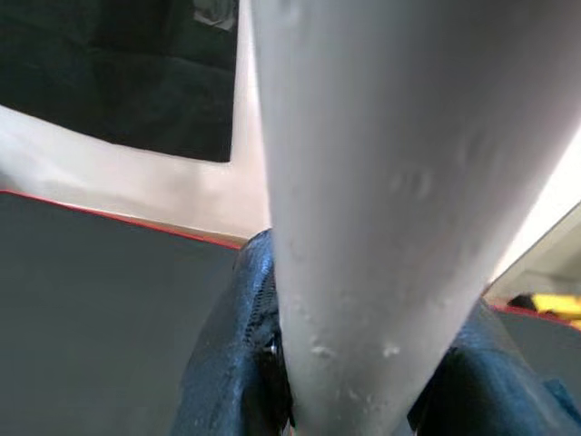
Q: Who's closer to the camera, the surface at (205, 199) or the surface at (410, 340)?
A. the surface at (410, 340)
B. the surface at (205, 199)
A: A
Q: At what distance from the camera does the pole @ (363, 227) appear?
A. 0.10 m
B. 0.05 m
A: B
Q: I need to know which is nearer the camera, the surface at (209, 82) or the surface at (97, 182).
A. the surface at (97, 182)
B. the surface at (209, 82)
A: B
